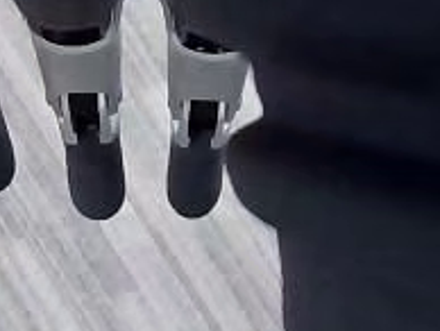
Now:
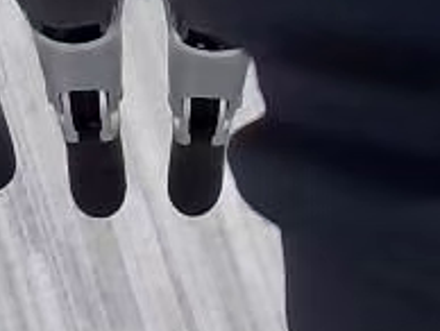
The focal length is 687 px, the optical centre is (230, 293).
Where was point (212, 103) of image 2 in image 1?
on the gripper
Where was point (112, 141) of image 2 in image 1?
on the gripper
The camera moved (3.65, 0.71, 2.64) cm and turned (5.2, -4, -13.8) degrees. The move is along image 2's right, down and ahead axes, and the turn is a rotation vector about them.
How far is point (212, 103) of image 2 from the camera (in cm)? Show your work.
Same point in image 1: it moves with the camera, so can't triangulate
Depth ≈ 13.6 cm
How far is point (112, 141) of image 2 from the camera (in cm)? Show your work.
Same point in image 1: it moves with the camera, so can't triangulate
Depth ≈ 16.3 cm
